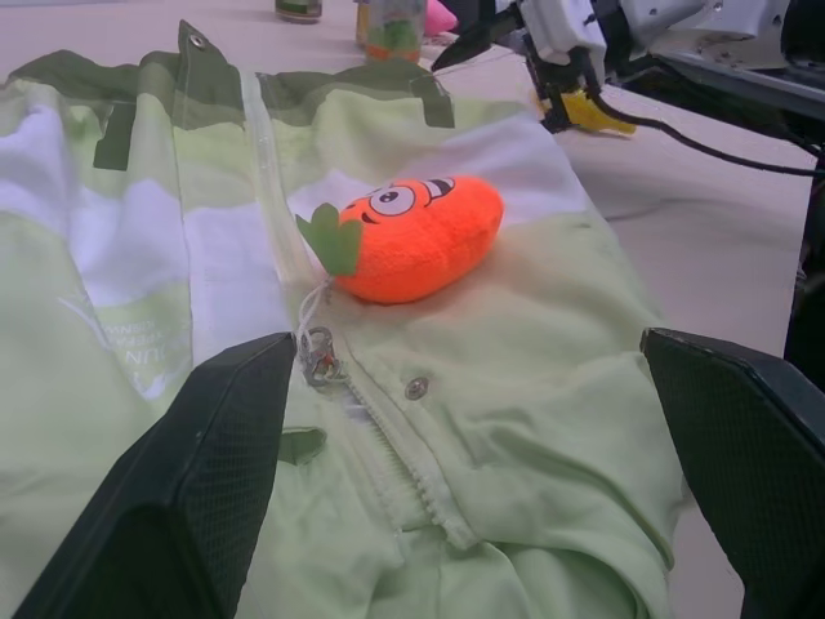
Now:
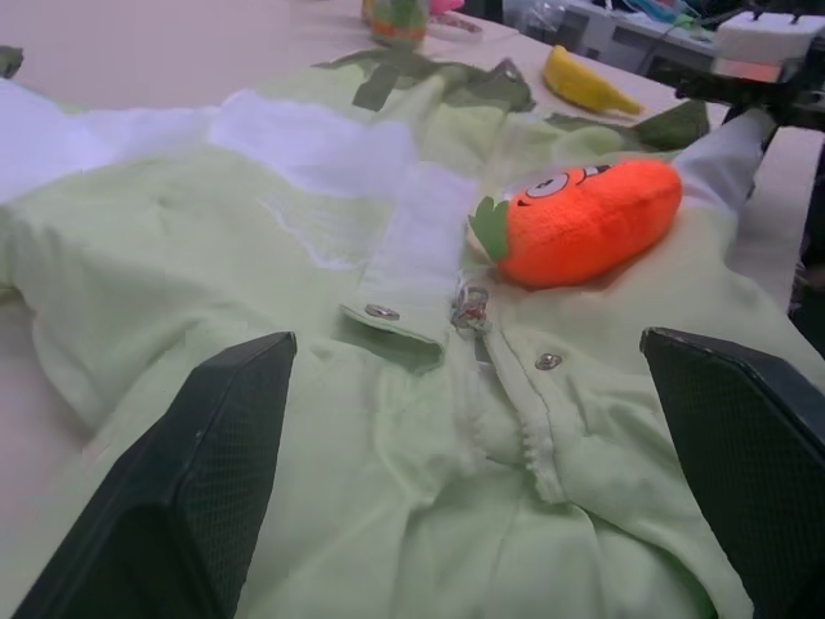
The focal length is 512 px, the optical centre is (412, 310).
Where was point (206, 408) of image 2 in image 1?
on the gripper
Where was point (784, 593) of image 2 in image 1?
on the gripper
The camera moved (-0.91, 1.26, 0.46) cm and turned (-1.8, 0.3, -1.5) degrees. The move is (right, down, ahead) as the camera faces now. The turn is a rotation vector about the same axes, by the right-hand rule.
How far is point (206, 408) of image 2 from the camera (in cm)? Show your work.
In image 1: it moves with the camera, so can't triangulate
Estimated depth ≈ 6.7 cm
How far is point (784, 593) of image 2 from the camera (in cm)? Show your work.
In image 1: it moves with the camera, so can't triangulate
Estimated depth ≈ 6.5 cm
